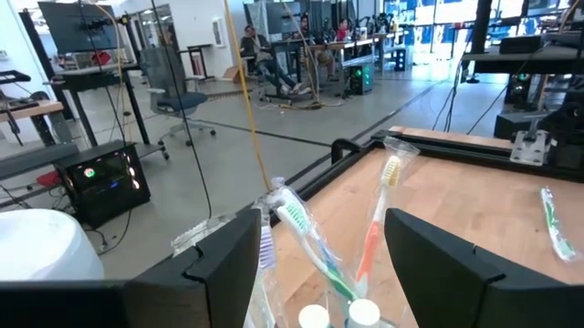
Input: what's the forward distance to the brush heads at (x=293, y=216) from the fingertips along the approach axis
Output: Approximately 10 centimeters.
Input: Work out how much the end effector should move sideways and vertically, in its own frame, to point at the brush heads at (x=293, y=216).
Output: You'd move 1 centimeter to the left and 5 centimeters down.
